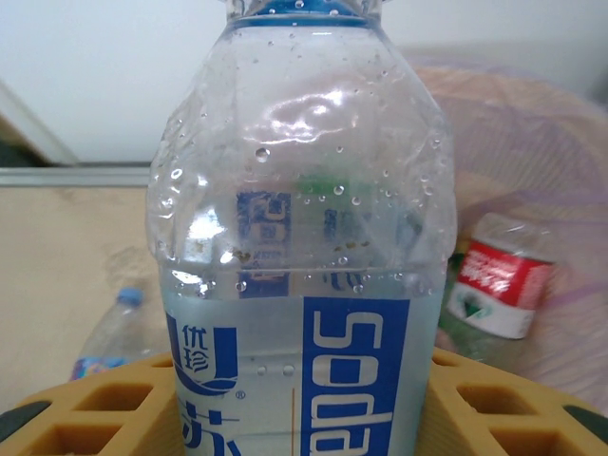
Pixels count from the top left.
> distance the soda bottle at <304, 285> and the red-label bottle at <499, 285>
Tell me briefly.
27.8 centimeters
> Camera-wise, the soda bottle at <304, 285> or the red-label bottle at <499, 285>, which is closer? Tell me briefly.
I'd say the soda bottle.
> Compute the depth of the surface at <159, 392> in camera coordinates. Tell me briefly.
Close to 6.8 centimeters.
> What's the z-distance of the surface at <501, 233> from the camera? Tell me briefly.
30.9 centimeters, roughly.
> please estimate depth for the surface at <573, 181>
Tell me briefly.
The depth is 27.0 centimeters.
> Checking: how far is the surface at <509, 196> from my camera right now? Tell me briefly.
Close to 33.5 centimeters.
